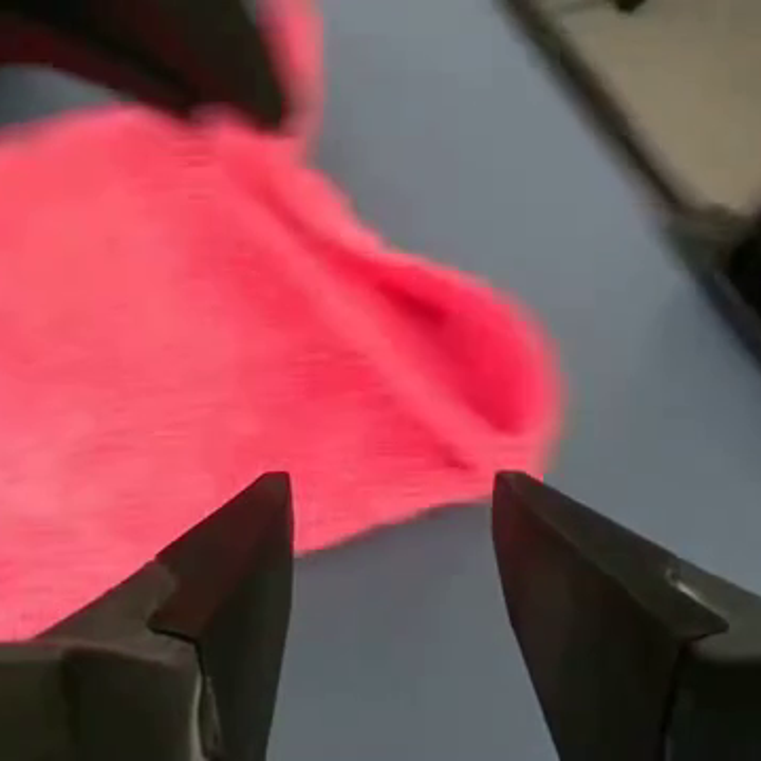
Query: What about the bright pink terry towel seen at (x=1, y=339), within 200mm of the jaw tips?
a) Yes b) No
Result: a
